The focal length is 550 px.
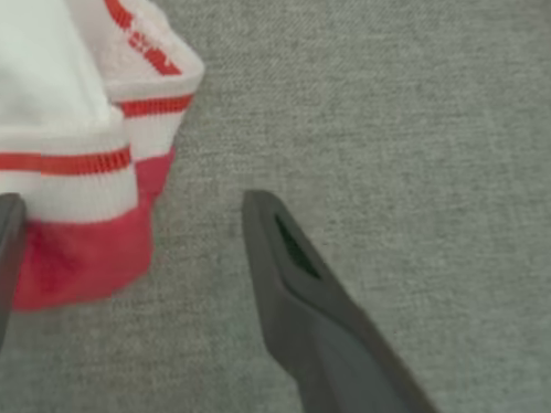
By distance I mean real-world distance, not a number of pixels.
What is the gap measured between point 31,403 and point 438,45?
0.392 feet

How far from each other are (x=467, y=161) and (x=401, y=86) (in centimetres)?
2.2

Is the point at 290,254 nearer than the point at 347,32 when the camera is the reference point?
Yes

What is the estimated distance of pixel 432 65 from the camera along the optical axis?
0.457 feet

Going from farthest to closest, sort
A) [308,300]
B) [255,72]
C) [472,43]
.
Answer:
[472,43] → [255,72] → [308,300]

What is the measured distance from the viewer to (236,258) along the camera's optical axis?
11.4 centimetres

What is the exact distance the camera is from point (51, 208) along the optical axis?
0.091m

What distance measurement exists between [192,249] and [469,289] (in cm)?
5.9

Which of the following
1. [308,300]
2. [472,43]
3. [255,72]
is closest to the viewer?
[308,300]

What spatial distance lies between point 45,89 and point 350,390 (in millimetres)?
66

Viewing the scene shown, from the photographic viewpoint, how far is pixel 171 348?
0.350 ft

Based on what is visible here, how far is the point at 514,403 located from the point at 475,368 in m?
0.010

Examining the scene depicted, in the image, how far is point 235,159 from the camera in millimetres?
118

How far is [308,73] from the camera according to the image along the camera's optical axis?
12.8cm

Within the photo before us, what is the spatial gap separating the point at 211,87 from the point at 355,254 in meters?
0.046

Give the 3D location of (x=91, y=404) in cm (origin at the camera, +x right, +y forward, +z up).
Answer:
(-3.4, 10.0, -3.8)

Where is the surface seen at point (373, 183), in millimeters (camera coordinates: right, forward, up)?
(20, 128, 5)

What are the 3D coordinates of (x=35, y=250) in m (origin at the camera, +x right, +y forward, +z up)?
(-0.044, 0.095, -0.009)

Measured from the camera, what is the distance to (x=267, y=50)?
0.414ft

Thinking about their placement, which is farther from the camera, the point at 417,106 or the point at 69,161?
the point at 417,106

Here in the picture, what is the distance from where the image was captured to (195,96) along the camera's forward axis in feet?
0.388

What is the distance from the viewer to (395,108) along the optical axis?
0.133 metres

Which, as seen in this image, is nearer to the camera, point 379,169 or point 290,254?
point 290,254
